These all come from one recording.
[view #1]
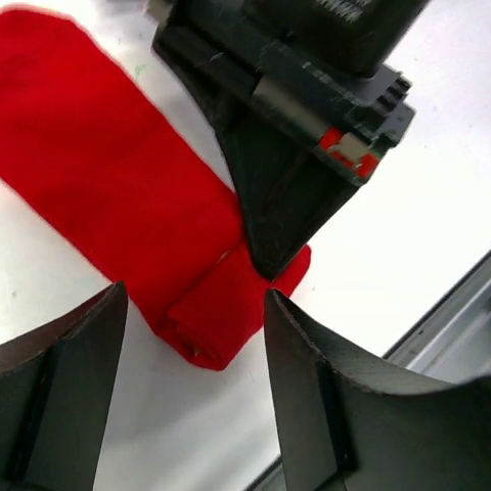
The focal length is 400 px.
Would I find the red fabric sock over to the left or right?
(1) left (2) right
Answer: (1) left
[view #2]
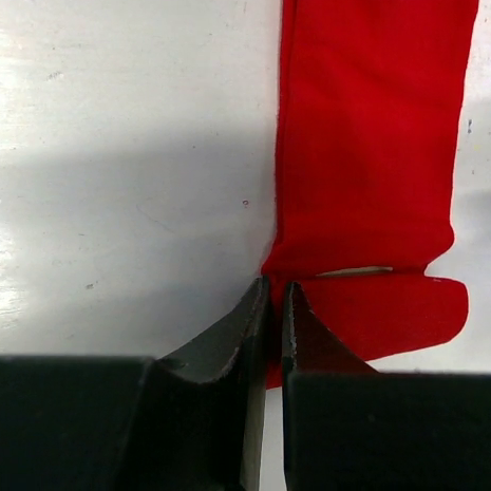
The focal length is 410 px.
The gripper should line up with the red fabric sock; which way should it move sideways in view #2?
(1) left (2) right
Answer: (2) right
